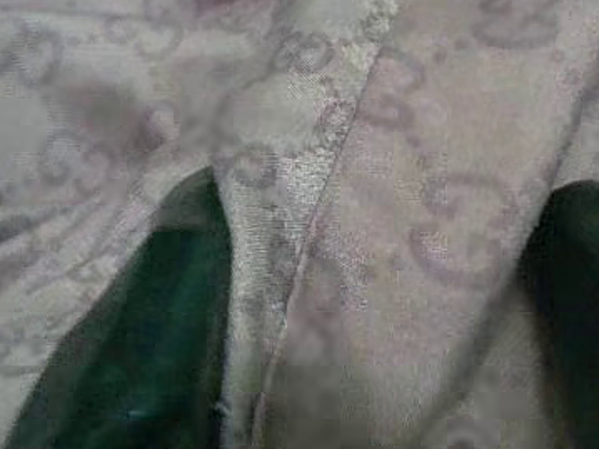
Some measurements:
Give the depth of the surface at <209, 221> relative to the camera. Roughly 8.0 centimeters.
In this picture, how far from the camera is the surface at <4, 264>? Roughly 12.5 centimeters.
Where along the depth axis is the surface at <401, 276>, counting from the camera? Roughly 7.9 centimeters.
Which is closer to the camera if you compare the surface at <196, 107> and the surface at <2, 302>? The surface at <2, 302>.
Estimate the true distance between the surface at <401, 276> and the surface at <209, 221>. Roughly 2.3 centimeters.
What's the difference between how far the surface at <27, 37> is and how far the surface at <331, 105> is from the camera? Roughly 6.3 centimeters.
